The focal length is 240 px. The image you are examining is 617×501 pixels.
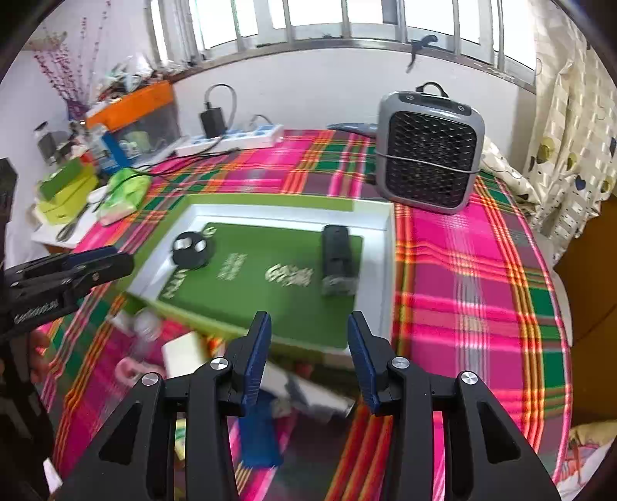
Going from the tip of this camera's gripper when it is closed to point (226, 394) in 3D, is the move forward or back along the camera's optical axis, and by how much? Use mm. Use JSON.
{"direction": "back", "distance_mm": 63}

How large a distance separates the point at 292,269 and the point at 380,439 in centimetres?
15.6

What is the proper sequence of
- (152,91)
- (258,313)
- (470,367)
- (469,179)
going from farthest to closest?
(152,91)
(469,179)
(470,367)
(258,313)

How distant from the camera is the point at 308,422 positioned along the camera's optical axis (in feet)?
0.42

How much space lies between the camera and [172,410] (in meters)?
0.06

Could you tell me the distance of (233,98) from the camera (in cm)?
53.1

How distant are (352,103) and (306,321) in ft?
1.82

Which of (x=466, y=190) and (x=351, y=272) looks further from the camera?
(x=466, y=190)

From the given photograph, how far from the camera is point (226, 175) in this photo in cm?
34.9

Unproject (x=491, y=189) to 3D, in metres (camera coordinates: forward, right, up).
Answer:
(0.285, 0.298, 0.113)

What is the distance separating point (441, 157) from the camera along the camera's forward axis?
0.631ft

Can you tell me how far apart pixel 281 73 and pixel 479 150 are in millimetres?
525

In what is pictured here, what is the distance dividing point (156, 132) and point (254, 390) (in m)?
0.73

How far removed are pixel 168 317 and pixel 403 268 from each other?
21.1 centimetres

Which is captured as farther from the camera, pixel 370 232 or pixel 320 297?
pixel 370 232

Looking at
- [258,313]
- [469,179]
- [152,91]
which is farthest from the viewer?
[152,91]

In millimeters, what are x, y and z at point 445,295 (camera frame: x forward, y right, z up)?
(177, 119, -31)

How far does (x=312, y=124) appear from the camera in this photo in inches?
22.08

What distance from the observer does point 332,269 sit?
0.18m

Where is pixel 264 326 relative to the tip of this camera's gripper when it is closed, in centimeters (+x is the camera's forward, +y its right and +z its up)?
(-2.6, -2.0, 0.6)

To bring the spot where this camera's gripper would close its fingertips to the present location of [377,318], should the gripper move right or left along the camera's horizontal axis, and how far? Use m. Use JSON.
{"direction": "right", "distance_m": 0.053}

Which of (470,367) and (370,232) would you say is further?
(370,232)

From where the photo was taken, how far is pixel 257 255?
0.23 meters

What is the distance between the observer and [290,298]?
19.2 centimetres

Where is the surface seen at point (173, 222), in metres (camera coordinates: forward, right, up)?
(0.245, -0.157, 0.043)

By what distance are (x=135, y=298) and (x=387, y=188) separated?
0.914ft

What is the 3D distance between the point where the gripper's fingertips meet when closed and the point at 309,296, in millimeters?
63
